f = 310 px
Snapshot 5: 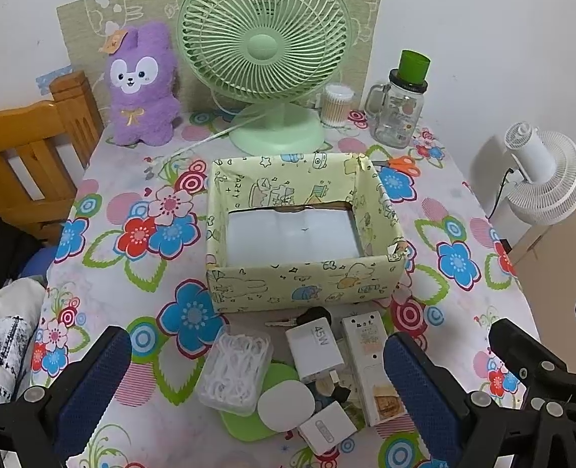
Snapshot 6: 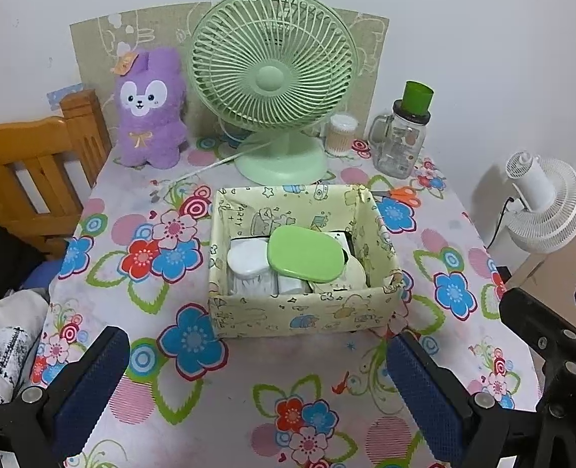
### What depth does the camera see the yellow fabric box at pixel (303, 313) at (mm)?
294 mm

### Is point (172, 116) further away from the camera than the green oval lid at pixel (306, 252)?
Yes

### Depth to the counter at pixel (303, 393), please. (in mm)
304 mm

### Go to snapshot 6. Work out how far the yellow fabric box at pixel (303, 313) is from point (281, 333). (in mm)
54 mm

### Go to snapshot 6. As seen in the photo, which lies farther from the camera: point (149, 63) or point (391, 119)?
Point (391, 119)

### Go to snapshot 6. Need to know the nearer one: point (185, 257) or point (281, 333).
Point (281, 333)

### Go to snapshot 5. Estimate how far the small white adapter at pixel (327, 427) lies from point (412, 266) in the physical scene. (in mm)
240 mm

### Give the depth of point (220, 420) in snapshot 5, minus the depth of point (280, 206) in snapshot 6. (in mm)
-122 mm

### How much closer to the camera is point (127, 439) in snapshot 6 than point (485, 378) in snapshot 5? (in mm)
64 mm

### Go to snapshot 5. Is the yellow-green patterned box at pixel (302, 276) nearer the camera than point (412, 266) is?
Yes

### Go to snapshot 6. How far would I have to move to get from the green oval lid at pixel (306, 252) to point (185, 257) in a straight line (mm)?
170 mm

